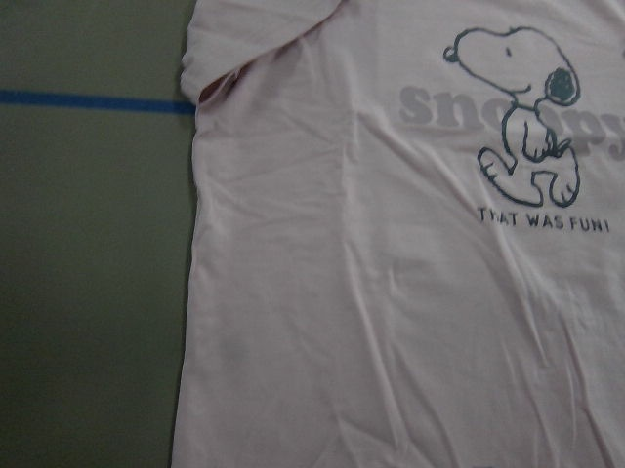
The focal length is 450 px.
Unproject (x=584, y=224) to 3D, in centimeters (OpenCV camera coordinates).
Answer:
(20.4, -0.9, 34.0)

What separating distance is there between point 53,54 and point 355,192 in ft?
0.732

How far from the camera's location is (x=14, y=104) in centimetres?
28.7

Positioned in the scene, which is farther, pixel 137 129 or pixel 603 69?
pixel 603 69

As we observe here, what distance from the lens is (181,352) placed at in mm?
263

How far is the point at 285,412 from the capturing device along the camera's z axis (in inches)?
10.36

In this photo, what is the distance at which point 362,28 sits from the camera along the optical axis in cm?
35.6

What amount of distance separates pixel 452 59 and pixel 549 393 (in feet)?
0.843

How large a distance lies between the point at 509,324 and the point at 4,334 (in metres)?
0.306

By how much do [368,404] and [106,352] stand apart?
15.4cm

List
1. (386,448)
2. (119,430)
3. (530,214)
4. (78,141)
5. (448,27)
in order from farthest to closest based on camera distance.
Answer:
(448,27) > (530,214) > (78,141) > (386,448) > (119,430)

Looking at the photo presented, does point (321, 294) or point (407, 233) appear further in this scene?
point (407, 233)

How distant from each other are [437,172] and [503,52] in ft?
0.445

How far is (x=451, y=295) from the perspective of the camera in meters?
0.302

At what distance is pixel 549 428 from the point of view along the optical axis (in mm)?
287

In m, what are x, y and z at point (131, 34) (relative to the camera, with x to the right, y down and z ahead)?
(-0.127, -0.142, 0.317)

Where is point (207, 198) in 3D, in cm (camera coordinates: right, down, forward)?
(-6.7, -2.5, 29.0)

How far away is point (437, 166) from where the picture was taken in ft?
1.083

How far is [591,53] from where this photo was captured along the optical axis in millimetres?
395

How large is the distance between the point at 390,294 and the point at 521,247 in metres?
0.108

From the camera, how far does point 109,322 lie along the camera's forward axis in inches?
10.22

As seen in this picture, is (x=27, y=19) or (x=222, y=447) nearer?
(x=222, y=447)

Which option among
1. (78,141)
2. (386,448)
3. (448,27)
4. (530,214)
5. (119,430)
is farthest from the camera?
(448,27)
